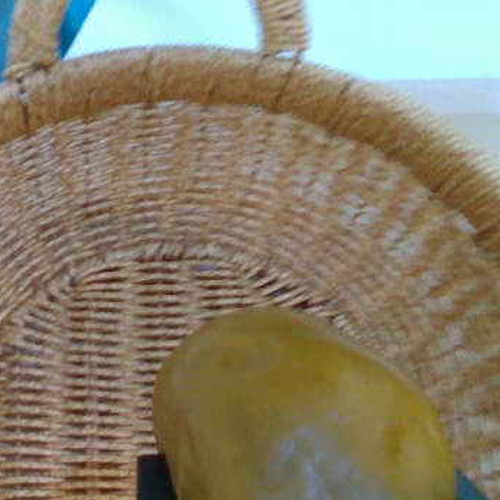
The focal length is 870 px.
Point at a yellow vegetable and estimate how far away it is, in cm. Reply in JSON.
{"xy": [311, 463], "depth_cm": 14.4}
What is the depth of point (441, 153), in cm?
31.1
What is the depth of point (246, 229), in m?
0.36
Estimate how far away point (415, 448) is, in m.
0.15
